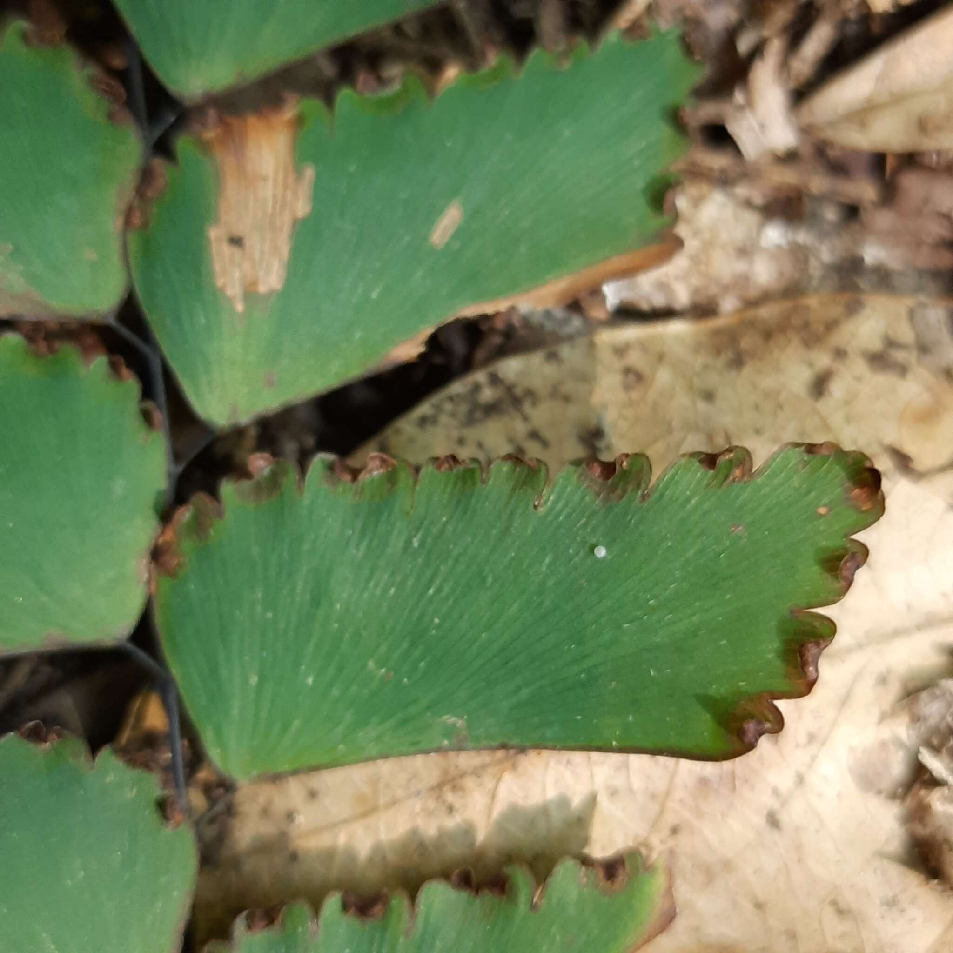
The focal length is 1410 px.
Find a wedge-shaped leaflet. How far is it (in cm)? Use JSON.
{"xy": [505, 606], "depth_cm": 4.8}
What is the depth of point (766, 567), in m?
0.048
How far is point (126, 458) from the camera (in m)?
0.048
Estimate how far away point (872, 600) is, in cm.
5.1
